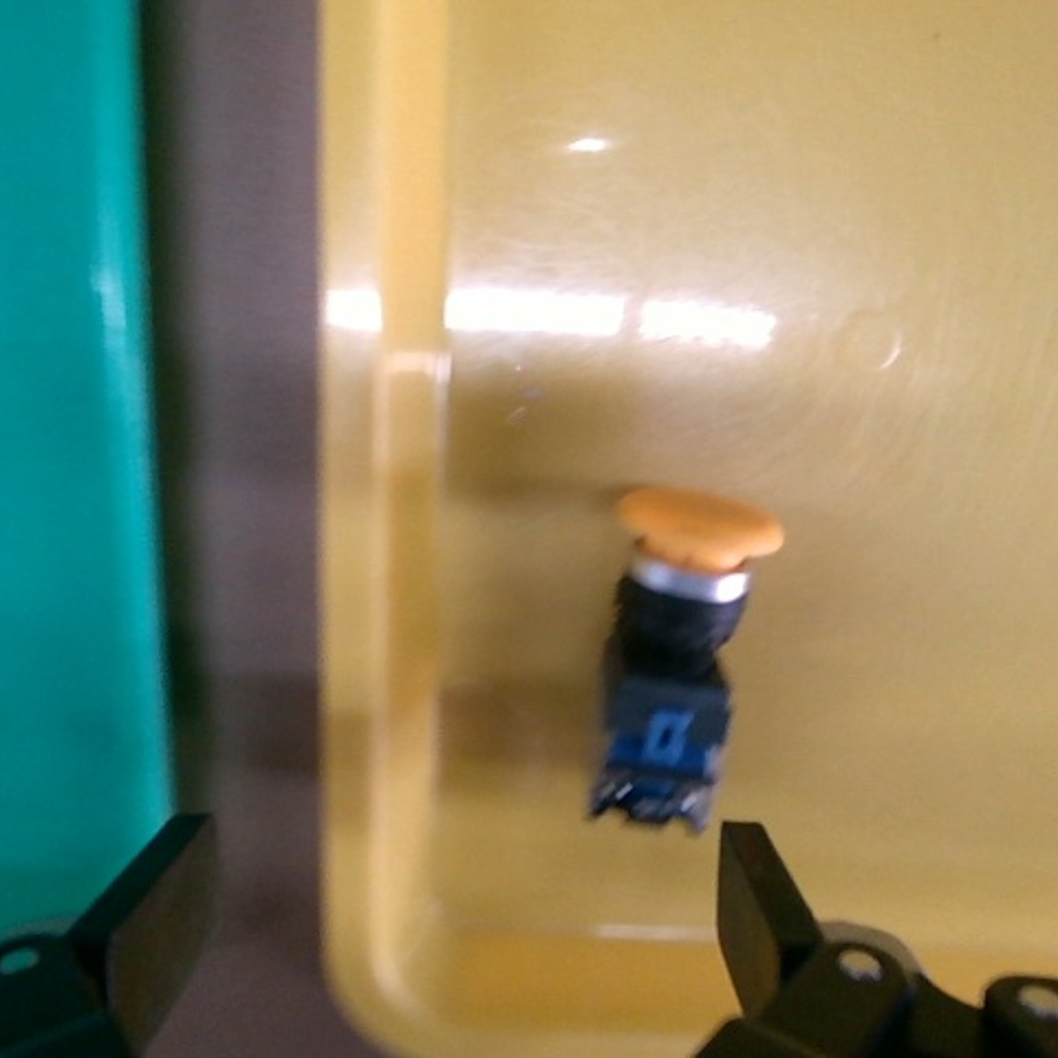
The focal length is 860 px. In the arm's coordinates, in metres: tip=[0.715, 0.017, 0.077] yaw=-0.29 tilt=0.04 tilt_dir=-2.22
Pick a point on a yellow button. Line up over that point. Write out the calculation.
Yellow button: at (679, 657)
Where the gripper would land: (494, 708)
Error right in the image ~ 0.046 m
Error up in the image ~ 0.024 m
Image right, in the arm's axes = (cos(yaw), sin(yaw)) = (cos(-0.29), sin(-0.29)) = (0.958, -0.286)
Image up, in the arm's axes = (-sin(yaw), cos(yaw)) = (0.286, 0.958)
Move = error right * image right + error up * image up = 0.046 * (0.958, -0.286) + 0.024 * (0.286, 0.958) = (0.051, 0.010) m
New position = tip + move = (0.715, 0.017) + (0.051, 0.010) = (0.766, 0.027) m
Distance to move = sqrt(0.051**2 + 0.010**2) = 0.052 m
Already lined up (within 0.02 m)? 0.052 >= 0.02, so no
